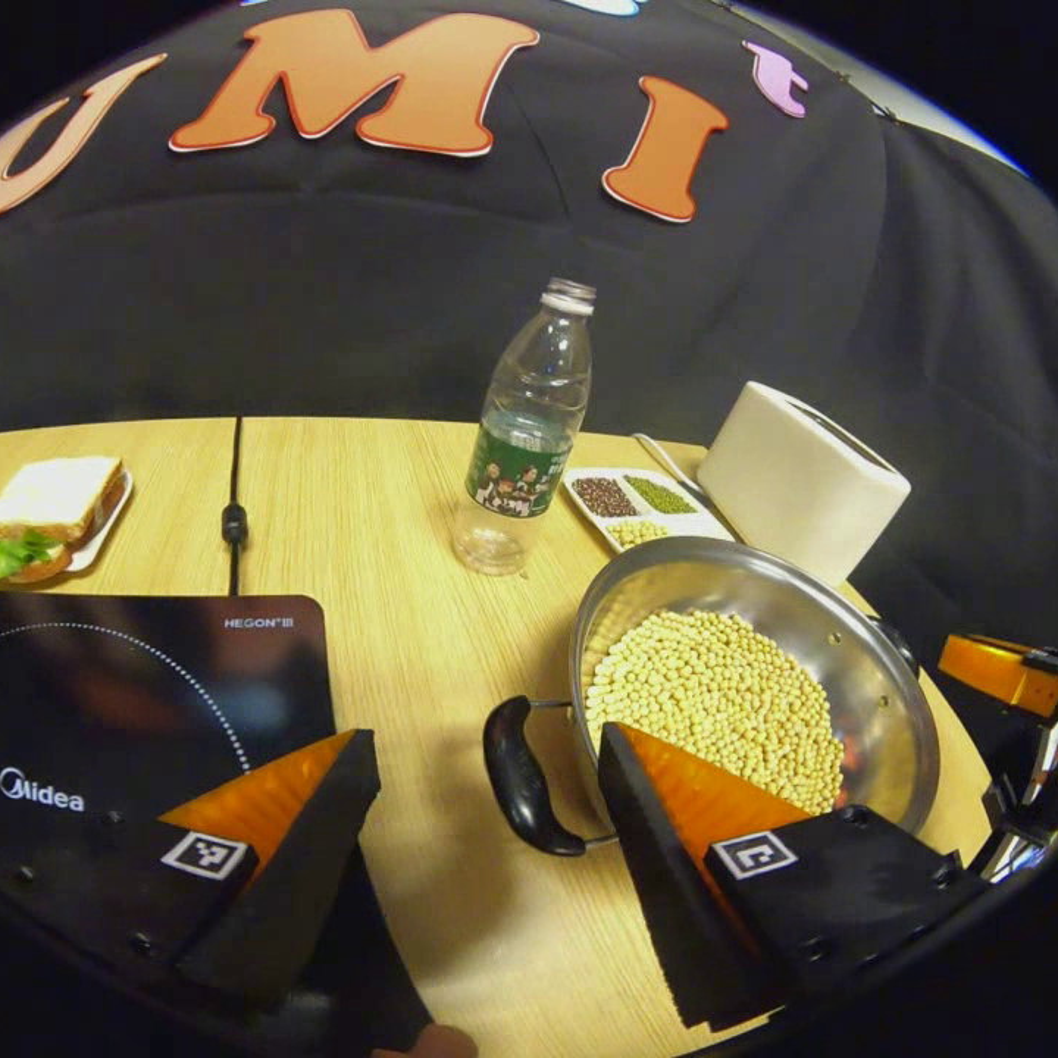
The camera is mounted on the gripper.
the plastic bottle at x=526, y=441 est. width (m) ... 0.061
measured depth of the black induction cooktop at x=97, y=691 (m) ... 0.152
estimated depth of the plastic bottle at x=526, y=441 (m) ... 0.285
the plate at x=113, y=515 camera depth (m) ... 0.286
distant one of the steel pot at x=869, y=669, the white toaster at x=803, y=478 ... white toaster
